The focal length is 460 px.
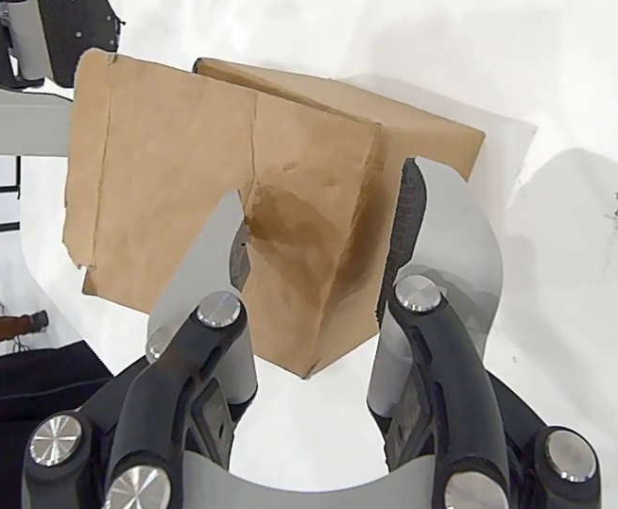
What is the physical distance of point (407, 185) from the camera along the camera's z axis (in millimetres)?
108

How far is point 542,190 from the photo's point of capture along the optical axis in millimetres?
158

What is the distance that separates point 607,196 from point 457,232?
87 millimetres

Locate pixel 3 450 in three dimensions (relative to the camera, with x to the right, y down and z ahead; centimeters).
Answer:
(-52.2, 33.3, 80.8)

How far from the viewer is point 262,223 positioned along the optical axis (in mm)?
124

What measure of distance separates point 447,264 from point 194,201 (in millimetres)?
76

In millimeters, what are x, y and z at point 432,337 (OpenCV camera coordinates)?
(20, 15, 78)

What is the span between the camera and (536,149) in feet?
0.514

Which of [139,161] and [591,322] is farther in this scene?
[591,322]

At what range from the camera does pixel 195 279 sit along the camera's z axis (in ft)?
0.324

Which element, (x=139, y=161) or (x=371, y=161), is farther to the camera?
(x=139, y=161)

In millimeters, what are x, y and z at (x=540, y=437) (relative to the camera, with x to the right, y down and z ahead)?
(36, 30, 73)

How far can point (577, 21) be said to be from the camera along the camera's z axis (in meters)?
0.138

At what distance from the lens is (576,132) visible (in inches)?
5.76

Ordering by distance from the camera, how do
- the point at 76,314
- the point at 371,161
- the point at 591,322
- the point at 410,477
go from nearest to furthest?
the point at 410,477, the point at 371,161, the point at 591,322, the point at 76,314

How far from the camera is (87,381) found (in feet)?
3.342

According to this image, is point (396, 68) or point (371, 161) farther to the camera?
point (396, 68)

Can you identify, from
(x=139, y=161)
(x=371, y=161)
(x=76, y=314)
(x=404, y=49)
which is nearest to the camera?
(x=371, y=161)

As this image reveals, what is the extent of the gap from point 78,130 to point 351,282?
0.097 metres

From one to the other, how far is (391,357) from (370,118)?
0.196 feet

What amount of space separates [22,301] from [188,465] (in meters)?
3.147

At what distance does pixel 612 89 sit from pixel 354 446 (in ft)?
0.662

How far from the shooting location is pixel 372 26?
0.629 feet
